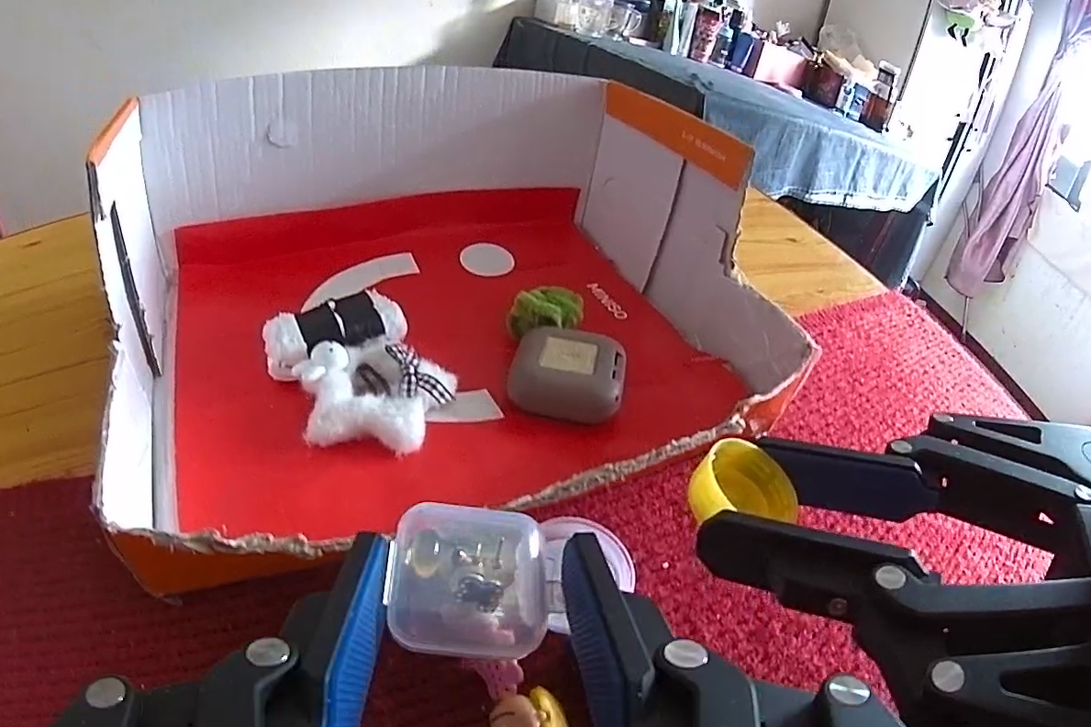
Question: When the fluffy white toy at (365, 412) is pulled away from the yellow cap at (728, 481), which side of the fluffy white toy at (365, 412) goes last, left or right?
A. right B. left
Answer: A.

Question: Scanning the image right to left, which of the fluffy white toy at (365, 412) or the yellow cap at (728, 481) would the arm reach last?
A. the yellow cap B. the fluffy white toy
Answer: B.

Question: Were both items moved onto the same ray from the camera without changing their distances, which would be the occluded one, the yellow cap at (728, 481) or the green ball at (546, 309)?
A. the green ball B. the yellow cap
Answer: A.

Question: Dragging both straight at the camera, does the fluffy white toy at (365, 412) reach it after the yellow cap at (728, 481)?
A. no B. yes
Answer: B.

